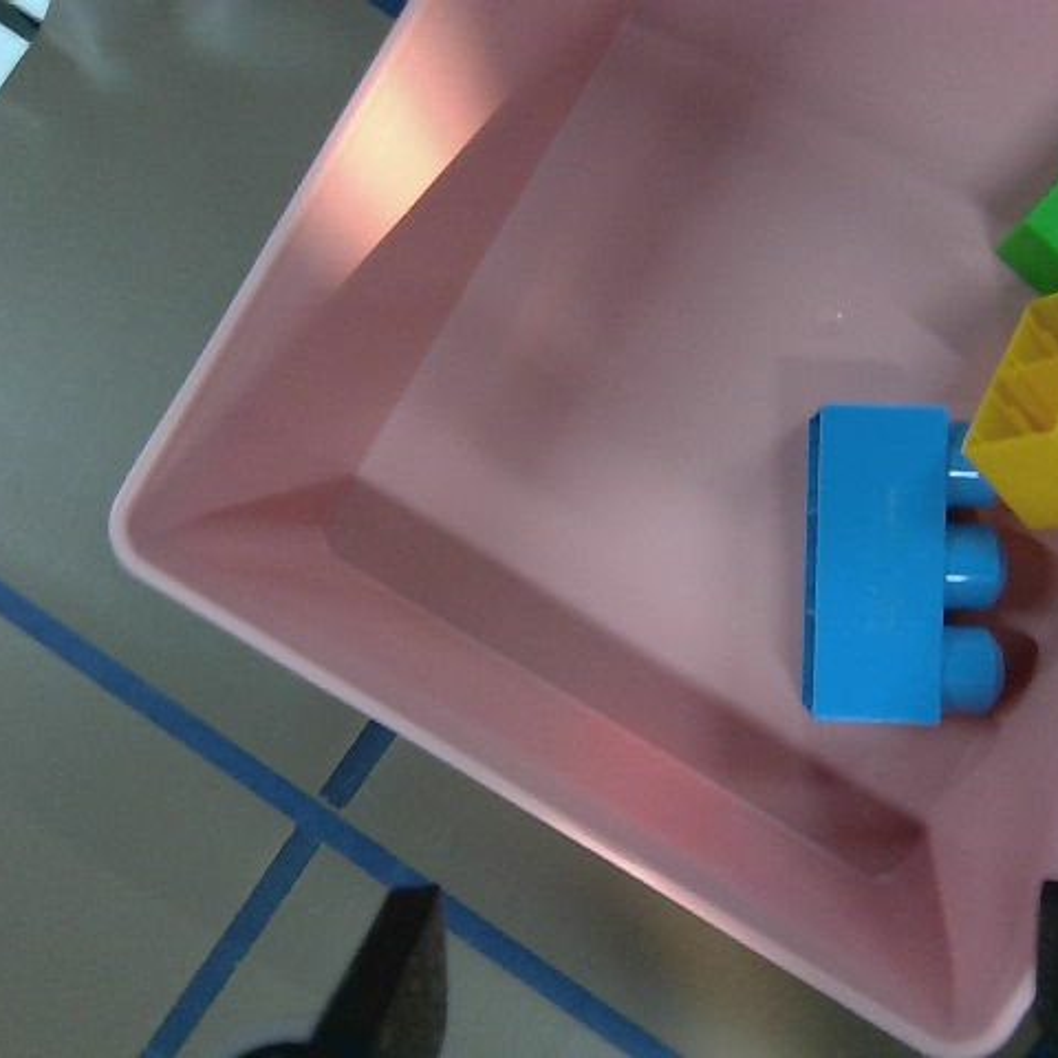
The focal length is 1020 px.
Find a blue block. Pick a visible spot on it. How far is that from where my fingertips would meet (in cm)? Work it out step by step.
Where the fingertips would meet: pixel (746, 898), depth ≈ 16.0 cm
Blue block: pixel (889, 567), depth ≈ 31.8 cm
Forward = object depth - fingertip depth = 31.8 - 16.0 = 15.8 cm
Right of the fingertips ≈ 5.6 cm
Down from the fingertips ≈ -4.6 cm
Total distance = √(forward² + right² + down²) = √(15.8² + 5.6² + (-4.6)²) = 17.4 cm
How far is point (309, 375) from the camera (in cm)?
29.7
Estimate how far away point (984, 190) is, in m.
0.359
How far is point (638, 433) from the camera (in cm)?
36.3
